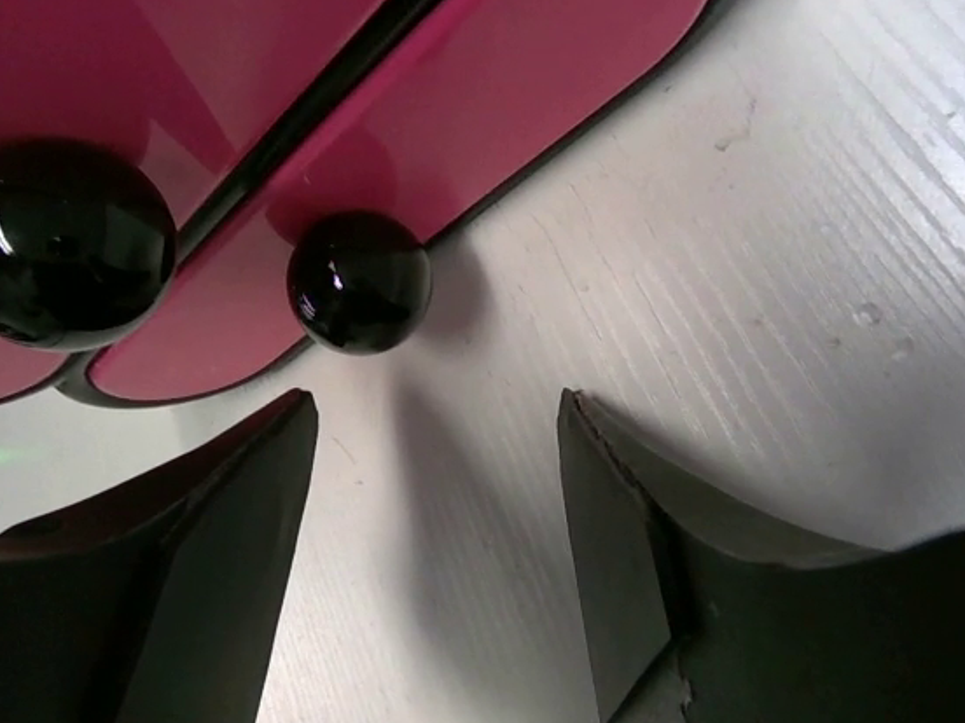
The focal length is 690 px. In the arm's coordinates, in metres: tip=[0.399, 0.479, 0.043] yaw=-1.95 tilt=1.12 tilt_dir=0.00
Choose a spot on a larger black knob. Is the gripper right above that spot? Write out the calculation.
Larger black knob: pixel (55, 241)
Spot straight below the gripper: (485, 405)
Gap right in the image ~ -0.001 m
Gap up in the image ~ 0.022 m
Image right, in the arm's axes = (cos(yaw), sin(yaw)) = (cos(-1.95), sin(-1.95)) = (-0.370, -0.929)
Image up, in the arm's axes = (-sin(yaw), cos(yaw)) = (0.929, -0.370)
Move = gap right * image right + gap up * image up = -0.001 * (-0.370, -0.929) + 0.022 * (0.929, -0.370) = (0.021, -0.007) m
Target = tip + move = (0.399, 0.479) + (0.021, -0.007) = (0.420, 0.472) m
Distance to move = sqrt(0.021**2 + (-0.007)**2) = 0.022 m
Lined up (within 0.02 m)? 0.022 >= 0.02, so no
